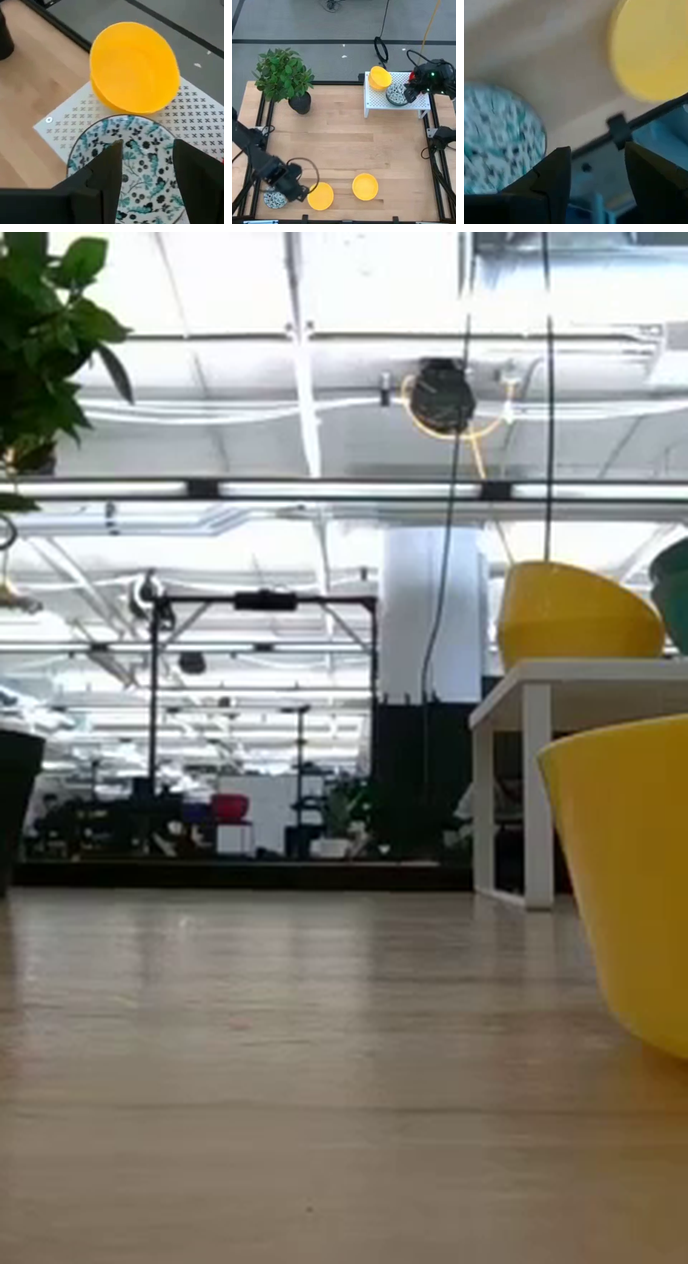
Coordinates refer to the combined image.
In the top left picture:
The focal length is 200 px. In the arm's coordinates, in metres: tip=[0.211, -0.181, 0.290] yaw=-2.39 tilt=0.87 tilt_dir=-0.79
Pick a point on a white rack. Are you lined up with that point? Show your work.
White rack: pixel (206, 112)
Going straight down, the gripper lands at: (139, 189)
Offset right in the image ≈ 0.102 m
Offset up in the image ≈ 0.110 m
Image right, in the arm's axes = (cos(yaw), sin(yaw)) = (cos(-2.39), sin(-2.39)) = (-0.731, -0.683)
Image up, in the arm's axes = (-sin(yaw), cos(yaw)) = (0.683, -0.731)
Move = offset right × image right + offset up × image up = 0.102 × (-0.731, -0.683) + 0.110 × (0.683, -0.731) = (0.001, -0.150) m
New position = tip + move = (0.211, -0.181) + (0.001, -0.150) = (0.212, -0.331) m
Length of the move = √(0.001² + (-0.150)²) = 0.150 m
Lined up (within 0.02 m)? 0.150 ≥ 0.02, so no
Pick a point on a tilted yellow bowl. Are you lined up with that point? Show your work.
Tilted yellow bowl: pixel (134, 68)
Going straight down, the gripper lands at: (139, 189)
Offset right in the image ≈ -0.003 m
Offset up in the image ≈ 0.166 m
Image right, in the arm's axes = (cos(yaw), sin(yaw)) = (cos(-2.39), sin(-2.39)) = (-0.731, -0.683)
Image up, in the arm's axes = (-sin(yaw), cos(yaw)) = (0.683, -0.731)
Move = offset right × image right + offset up × image up = -0.003 × (-0.731, -0.683) + 0.166 × (0.683, -0.731) = (0.116, -0.119) m
New position = tip + move = (0.211, -0.181) + (0.116, -0.119) = (0.327, -0.300) m
Length of the move = √(0.116² + (-0.119)²) = 0.166 m
Lined up (within 0.02 m)? 0.166 ≥ 0.02, so no
